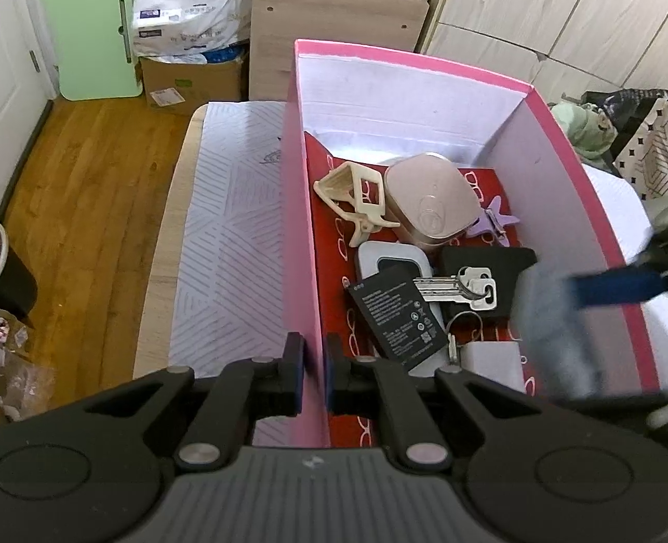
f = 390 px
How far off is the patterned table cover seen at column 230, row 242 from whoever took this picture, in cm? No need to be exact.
31
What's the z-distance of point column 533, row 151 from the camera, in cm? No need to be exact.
30
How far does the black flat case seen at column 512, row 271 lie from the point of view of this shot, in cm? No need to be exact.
30
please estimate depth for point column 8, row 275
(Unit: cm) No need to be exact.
72
